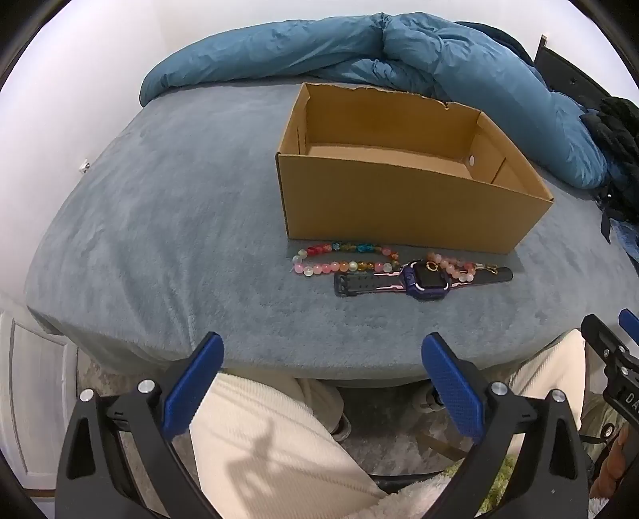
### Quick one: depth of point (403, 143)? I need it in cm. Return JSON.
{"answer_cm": 36.0}

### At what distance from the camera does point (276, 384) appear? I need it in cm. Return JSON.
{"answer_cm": 27.2}

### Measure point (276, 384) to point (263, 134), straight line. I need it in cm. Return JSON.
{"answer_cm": 41.3}

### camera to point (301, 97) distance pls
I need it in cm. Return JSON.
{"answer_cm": 26.4}

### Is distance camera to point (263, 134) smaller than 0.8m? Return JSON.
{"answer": true}

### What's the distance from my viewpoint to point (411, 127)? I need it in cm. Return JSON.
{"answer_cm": 33.2}

